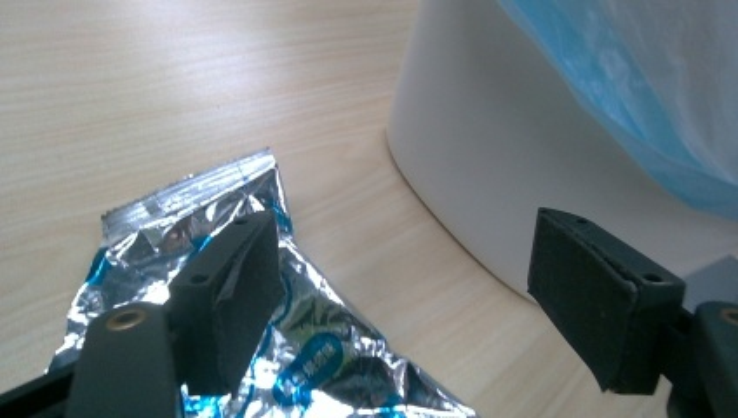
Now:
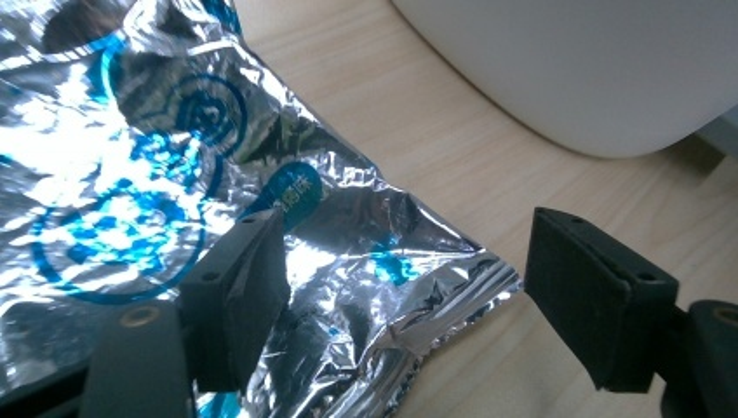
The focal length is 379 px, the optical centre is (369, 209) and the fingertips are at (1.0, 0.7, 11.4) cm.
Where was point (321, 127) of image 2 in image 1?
[344, 307]
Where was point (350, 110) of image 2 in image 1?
[366, 272]
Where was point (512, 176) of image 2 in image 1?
[496, 331]
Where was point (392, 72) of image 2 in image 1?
[399, 235]
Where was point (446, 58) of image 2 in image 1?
[442, 223]
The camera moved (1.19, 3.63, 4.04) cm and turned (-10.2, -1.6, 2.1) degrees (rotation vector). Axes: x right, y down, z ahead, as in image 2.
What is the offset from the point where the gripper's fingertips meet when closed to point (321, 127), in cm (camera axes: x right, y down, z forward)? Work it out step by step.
Match in image 1: (344, 307)
Lens distortion: small
With the camera's turn undone = (344, 307) rotated by (10.2, 1.6, -2.1) degrees = (357, 238)
Parallax in y = 238 - 127 = 111 px
Pixels from centre = 238 - 209 = 29 px
Depth = (focal length * move down - pixels from centre * move ahead) / parallax = (379 * 3.63 - 29 * 4.04) / 111 = (1375.77 - 117.16) / 111 = 1258.61 / 111 = 11.3 cm
Right of the camera = (x - centre x) * depth / focal length = (321 - 369) * 11.3 / 379 = -1.4 cm
Down from the camera = (y - centre y) * depth / focal length = (127 - 209) * 11.3 / 379 = -2.4 cm
Offset = (right, down, depth) - fingertips = (-1.4, -2.4, 11.3) - (1.0, 0.7, 11.4) = (-2.4, -3.1, -0.1) cm
Between the fingers? no
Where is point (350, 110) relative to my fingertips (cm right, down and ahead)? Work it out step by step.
Match in image 1: (366, 272)
Lens distortion: small
With the camera's turn undone = (366, 272) rotated by (10.2, 1.6, -2.1) degrees = (378, 204)
Parallax in y = 204 - 110 = 94 px
Pixels from centre = 204 - 209 = -5 px
Depth = (focal length * move down - pixels from centre * move ahead) / parallax = (379 * 3.63 - (-5) * 4.04) / 94 = (1375.77 - (-20.2)) / 94 = 1395.97 / 94 = 14.9 cm
Right of the camera = (x - centre x) * depth / focal length = (350 - 369) * 14.9 / 379 = -0.7 cm
Down from the camera = (y - centre y) * depth / focal length = (110 - 209) * 14.9 / 379 = -3.9 cm
Offset = (right, down, depth) - fingertips = (-0.7, -3.9, 14.9) - (1.0, 0.7, 11.4) = (-1.7, -4.6, 3.5) cm
Between the fingers? no
